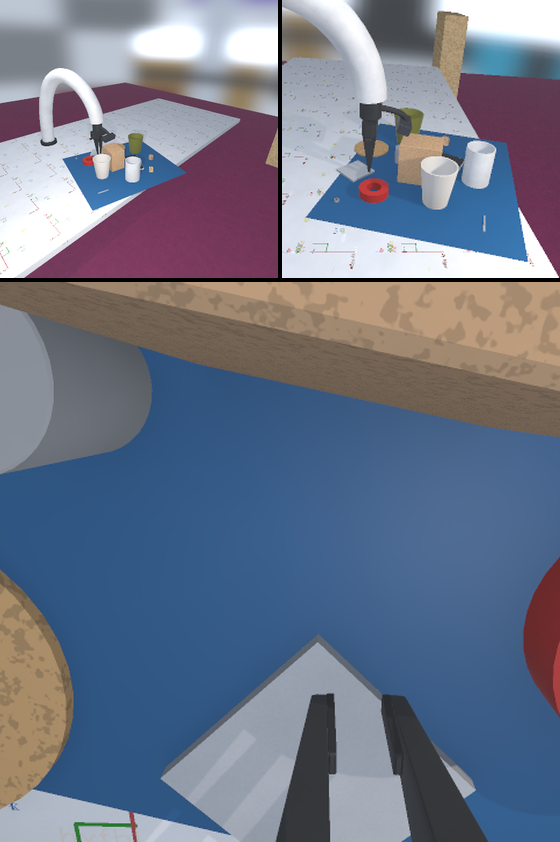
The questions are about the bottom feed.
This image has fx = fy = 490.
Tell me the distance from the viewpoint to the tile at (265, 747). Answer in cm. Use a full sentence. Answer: The distance between the lens and the tile at (265, 747) is 14cm.
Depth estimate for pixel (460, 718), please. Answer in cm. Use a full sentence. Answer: In camera coordinates, pixel (460, 718) has a depth of 14cm.
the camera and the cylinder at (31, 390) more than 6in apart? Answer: no
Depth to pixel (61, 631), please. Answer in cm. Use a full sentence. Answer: The z-distance from the camera to pixel (61, 631) is 14cm.
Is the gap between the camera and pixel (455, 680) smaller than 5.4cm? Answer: no
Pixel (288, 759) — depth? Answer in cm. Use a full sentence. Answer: Measured from the camera, pixel (288, 759) is 14cm away.
